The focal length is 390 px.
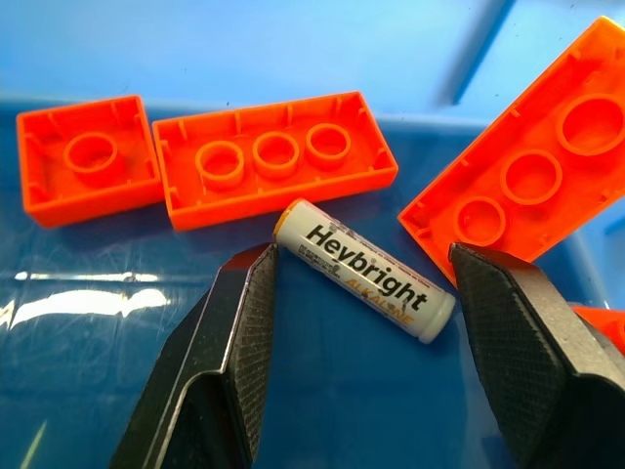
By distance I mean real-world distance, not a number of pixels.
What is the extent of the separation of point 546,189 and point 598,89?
0.079ft

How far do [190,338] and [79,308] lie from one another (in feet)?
0.158

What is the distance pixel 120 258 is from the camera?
0.337 feet

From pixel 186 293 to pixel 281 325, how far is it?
2.6cm

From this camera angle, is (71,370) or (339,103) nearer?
(71,370)

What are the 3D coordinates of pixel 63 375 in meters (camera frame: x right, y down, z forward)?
(-0.056, 0.033, 0.087)

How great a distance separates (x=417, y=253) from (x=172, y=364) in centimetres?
7.9

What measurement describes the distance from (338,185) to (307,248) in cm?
2.0

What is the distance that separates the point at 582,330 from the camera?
2.43 inches

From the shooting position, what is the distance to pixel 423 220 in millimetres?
114

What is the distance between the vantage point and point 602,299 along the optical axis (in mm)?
113

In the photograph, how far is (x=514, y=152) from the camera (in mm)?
98

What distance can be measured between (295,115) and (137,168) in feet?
0.154

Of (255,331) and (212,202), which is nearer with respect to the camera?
(255,331)

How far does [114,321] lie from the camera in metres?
0.094

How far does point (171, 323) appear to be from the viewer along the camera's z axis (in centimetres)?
9.6

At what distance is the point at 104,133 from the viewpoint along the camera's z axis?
108 millimetres

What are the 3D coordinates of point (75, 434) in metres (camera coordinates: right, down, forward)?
(-0.050, 0.043, 0.082)

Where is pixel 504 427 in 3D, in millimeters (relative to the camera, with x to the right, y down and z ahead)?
(37, 36, 72)

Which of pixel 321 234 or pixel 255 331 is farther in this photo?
pixel 321 234

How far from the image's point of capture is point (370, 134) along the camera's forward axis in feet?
0.372
